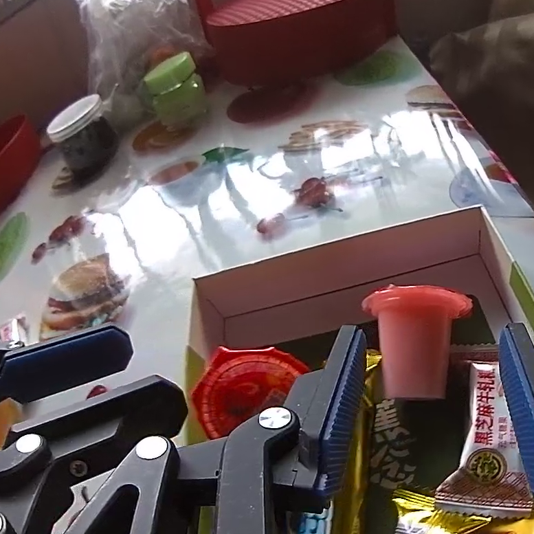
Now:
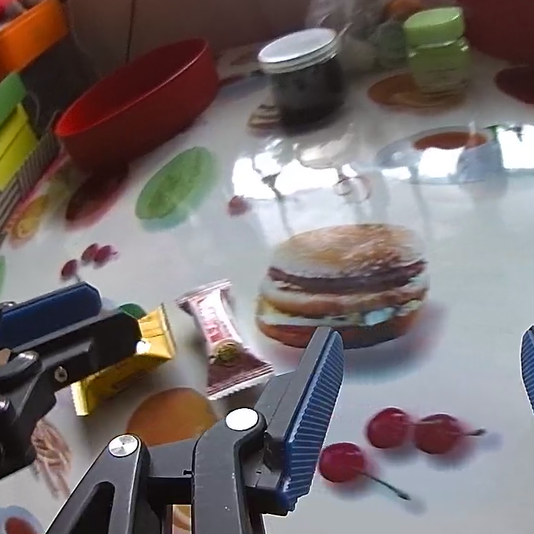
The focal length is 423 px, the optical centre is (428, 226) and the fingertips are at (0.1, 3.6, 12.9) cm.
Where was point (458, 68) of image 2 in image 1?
[190, 105]
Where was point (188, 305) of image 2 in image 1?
[1, 333]
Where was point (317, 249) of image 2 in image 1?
[73, 279]
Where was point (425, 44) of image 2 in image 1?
[163, 90]
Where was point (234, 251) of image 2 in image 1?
[32, 291]
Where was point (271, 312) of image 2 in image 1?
[47, 330]
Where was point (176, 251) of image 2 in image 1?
[3, 299]
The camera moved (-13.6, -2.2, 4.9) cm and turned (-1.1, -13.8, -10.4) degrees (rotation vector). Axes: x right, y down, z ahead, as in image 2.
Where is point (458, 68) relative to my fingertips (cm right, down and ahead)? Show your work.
Match in image 1: (190, 105)
Lens distortion: too large to triangulate
Estimated depth ≈ 33.4 cm
Right of the camera ≈ 2.5 cm
Down from the camera ≈ -13.2 cm
Offset = (right, down, depth) - fingertips = (2.5, -13.2, 33.4) - (0.1, 3.6, 12.9) = (2.4, -16.8, 20.5) cm
Between the fingers? no
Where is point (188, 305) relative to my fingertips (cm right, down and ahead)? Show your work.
Match in image 1: (1, 333)
Lens distortion: noticeable, but triangulation still works here
Corrected for the turn = (1, 333) rotated by (1.1, 13.8, 10.4) degrees = (161, 250)
Shift in y = 250 - 305 = -55 px
Pixels from centre = 250 - 226 = 24 px
Depth = (focal length · move down - pixels from centre · move ahead) / shift = (423 · (-2.2) - 24 · 4.9) / (-55) = (-930.6 - 117.6) / (-55) = -1048.2 / (-55) = 19.1 cm
Right of the camera ≈ -12.4 cm
Down from the camera ≈ 4.1 cm
Offset = (right, down, depth) - fingertips = (-12.4, 4.1, 19.1) - (0.1, 3.6, 12.9) = (-12.5, 0.5, 6.2) cm
Between the fingers? no
